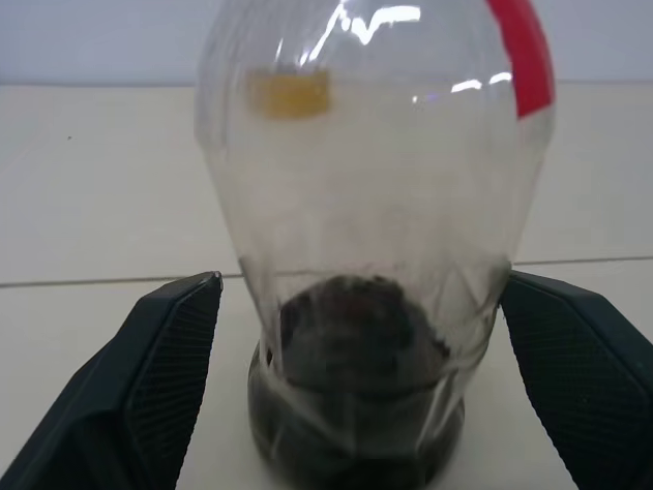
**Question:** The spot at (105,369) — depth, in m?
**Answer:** Maybe 0.060m.

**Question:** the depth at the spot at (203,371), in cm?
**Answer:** About 8.5cm.

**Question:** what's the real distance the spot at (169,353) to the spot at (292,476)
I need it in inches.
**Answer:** Just about 2.1in.

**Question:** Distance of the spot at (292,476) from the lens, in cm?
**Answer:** Roughly 10.2cm.

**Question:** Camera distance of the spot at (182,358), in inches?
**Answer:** Roughly 2.9in from the viewpoint.

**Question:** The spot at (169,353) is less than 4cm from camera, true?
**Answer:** no

